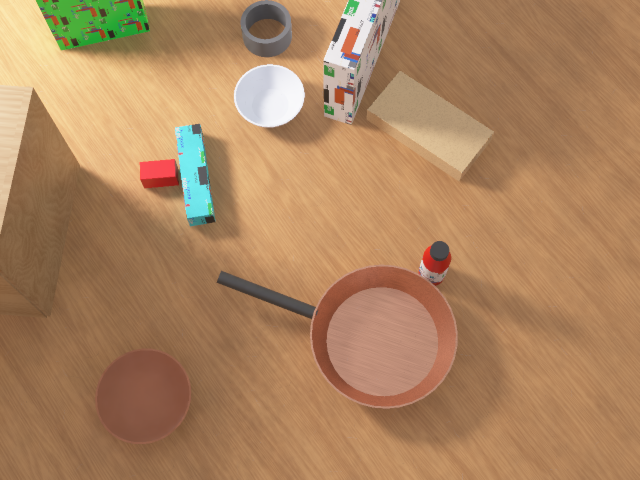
[INFO] viewer distance to the box seen at 429,125: 1.62 metres
[INFO] the spot at pixel 67,316 camera depth: 1.54 metres
[INFO] the bottle seen at 435,262 distance from lens: 1.46 metres
[INFO] the bowl seen at 269,95 to the box seen at 429,125 straight line: 0.30 metres
